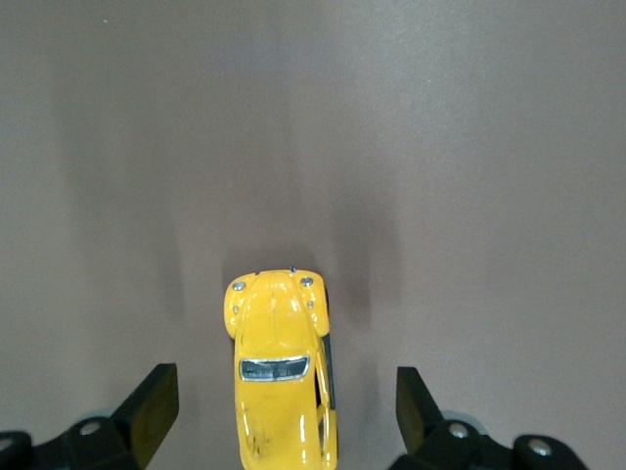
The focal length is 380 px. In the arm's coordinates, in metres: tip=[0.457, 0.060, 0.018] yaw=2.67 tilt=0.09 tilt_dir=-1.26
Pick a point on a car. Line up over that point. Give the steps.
Car: pixel (277, 322)
Where the gripper would land: (290, 374)
Gap right in the picture ≈ -0.005 m
Gap up in the picture ≈ 0.023 m
Picture right, in the arm's axes = (cos(yaw), sin(yaw)) = (cos(2.67), sin(2.67)) = (-0.891, 0.454)
Picture up, in the arm's axes = (-sin(yaw), cos(yaw)) = (-0.454, -0.891)
Move = gap right * picture right + gap up * picture up = -0.005 * (-0.891, 0.454) + 0.023 * (-0.454, -0.891) = (-0.006, -0.023) m
Goal = tip + move = (0.457, 0.060) + (-0.006, -0.023) = (0.451, 0.037) m
Length of the move = sqrt((-0.006)^2 + (-0.023)^2) = 0.024 m
Lined up before moving (within 0.02 m)? 0.024 >= 0.02, so no
